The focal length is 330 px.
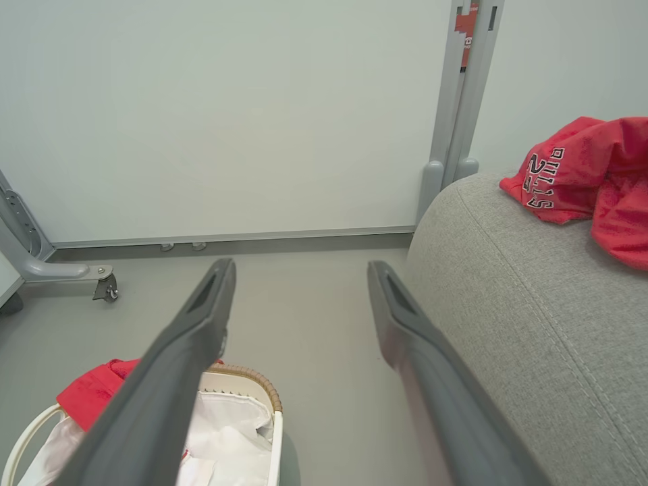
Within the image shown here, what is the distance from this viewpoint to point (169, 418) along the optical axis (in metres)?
0.062

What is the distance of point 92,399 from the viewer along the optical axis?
407 mm

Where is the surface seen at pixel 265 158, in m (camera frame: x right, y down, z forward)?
(-0.129, -0.187, 0.739)

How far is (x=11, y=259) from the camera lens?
0.707 meters

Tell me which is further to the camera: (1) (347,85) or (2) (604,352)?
(1) (347,85)

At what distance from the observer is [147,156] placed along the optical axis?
0.727 m

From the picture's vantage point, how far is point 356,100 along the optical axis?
0.676 m

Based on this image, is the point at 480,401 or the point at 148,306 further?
the point at 148,306

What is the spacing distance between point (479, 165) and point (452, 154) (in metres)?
0.068

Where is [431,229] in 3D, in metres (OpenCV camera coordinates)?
(0.144, -0.018, 0.461)

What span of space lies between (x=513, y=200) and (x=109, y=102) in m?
0.748

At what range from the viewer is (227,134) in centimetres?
70.7

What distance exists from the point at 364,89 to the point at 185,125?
37.1 centimetres

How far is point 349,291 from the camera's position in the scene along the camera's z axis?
0.790 metres

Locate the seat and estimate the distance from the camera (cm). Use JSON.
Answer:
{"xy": [532, 325], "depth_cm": 27.4}

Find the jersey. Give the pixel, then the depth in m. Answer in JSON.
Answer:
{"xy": [619, 182], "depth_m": 0.291}

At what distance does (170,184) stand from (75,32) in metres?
0.328

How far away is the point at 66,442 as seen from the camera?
38.9cm

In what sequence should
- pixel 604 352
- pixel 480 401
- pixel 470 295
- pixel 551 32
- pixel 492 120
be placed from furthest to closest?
pixel 492 120 → pixel 551 32 → pixel 470 295 → pixel 604 352 → pixel 480 401
